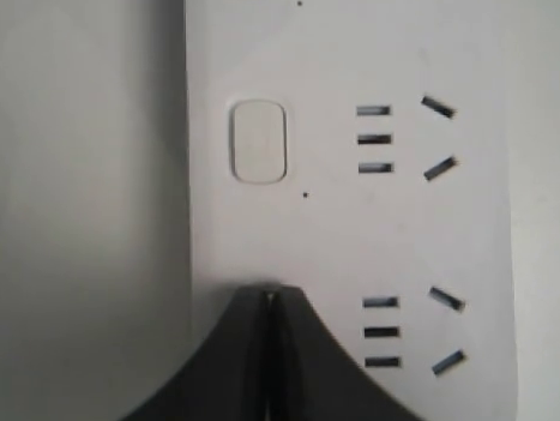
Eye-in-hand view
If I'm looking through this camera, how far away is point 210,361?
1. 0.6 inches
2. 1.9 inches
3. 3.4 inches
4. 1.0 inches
3
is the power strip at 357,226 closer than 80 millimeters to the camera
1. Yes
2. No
2
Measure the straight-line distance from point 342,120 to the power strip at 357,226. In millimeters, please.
24 millimeters
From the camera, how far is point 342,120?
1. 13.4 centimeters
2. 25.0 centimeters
1
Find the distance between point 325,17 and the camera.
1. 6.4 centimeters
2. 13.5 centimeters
2
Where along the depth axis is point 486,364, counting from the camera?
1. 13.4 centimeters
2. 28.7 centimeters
1
